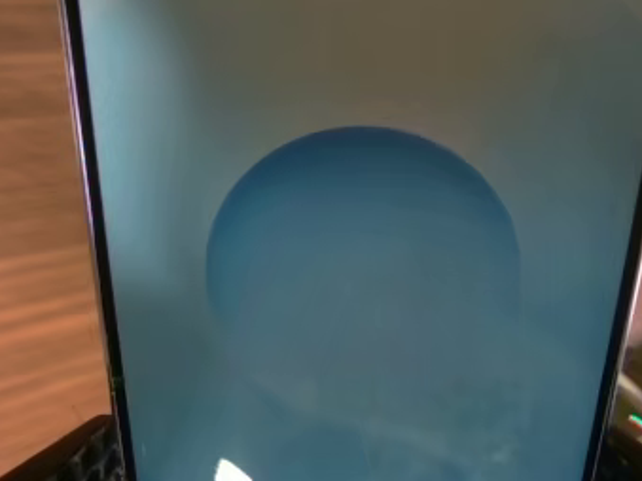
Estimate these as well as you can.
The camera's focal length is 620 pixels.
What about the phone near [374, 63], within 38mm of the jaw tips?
no
